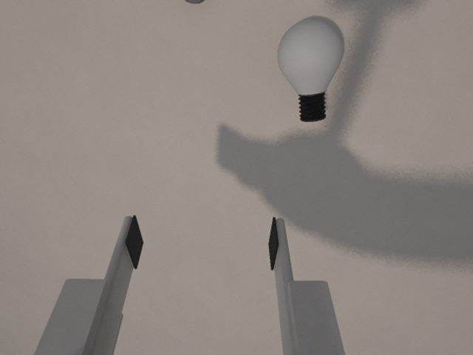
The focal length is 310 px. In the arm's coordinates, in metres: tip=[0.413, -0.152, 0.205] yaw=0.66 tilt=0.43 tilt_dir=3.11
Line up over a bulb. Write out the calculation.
Bulb: at (310, 63)
Spot straight below the gripper: (262, 149)
Gap right in the image ≈ 0.032 m
Gap up in the image ≈ 0.069 m
Image right, in the arm's axes = (cos(yaw), sin(yaw)) = (cos(0.66), sin(0.66)) = (0.790, 0.613)
Image up, in the arm's axes = (-sin(yaw), cos(yaw)) = (-0.613, 0.790)
Move = gap right * image right + gap up * image up = 0.032 * (0.790, 0.613) + 0.069 * (-0.613, 0.790) = (-0.017, 0.074) m
Target = tip + move = (0.413, -0.152) + (-0.017, 0.074) = (0.396, -0.078) m
Distance to move = sqrt((-0.017)^2 + 0.074^2) = 0.076 m
Already lined up (within 0.02 m)? 0.076 >= 0.02, so no
